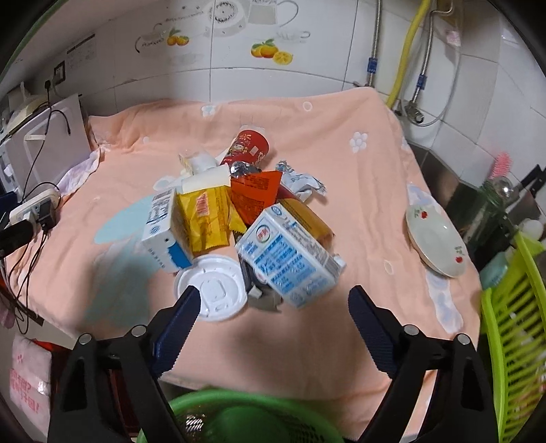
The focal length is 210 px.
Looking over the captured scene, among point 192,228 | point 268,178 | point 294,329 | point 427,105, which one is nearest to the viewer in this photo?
point 294,329

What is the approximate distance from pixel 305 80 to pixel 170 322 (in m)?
0.530

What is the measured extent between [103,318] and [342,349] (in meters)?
0.311

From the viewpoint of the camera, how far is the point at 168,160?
46.4cm

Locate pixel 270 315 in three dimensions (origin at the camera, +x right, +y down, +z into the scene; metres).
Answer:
(-0.002, 0.100, 0.237)

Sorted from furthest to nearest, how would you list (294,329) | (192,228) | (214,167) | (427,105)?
(427,105)
(214,167)
(192,228)
(294,329)

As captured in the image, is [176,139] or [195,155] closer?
[195,155]

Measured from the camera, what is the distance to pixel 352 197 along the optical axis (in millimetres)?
385

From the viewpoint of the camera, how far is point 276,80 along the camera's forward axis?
407 mm

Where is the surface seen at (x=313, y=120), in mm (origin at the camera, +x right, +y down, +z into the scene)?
(93, -255, 426)

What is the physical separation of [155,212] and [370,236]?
33.4cm

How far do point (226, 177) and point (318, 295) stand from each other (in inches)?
8.98

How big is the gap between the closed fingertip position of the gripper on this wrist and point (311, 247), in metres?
0.098

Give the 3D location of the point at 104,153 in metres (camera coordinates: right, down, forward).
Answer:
(-0.536, -0.251, 0.477)

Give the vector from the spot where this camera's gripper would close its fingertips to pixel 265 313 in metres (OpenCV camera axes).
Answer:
(-0.010, 0.062, 0.109)

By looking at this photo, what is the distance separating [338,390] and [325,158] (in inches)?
16.54

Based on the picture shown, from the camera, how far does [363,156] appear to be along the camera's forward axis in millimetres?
381

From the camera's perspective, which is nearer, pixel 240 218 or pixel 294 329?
pixel 294 329

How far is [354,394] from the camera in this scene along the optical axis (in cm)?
17.4

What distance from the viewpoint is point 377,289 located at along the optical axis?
0.267 m

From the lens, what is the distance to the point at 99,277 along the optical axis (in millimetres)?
234

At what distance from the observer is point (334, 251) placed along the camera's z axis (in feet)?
1.024

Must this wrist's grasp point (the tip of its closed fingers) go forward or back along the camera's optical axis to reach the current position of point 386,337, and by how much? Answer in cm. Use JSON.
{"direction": "back", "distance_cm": 6.3}

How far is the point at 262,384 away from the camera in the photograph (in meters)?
0.182

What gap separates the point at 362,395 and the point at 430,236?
34.9 cm

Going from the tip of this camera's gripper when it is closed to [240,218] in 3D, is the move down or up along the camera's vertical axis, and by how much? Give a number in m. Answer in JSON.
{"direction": "up", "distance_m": 0.055}

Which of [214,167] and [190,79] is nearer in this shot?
[214,167]
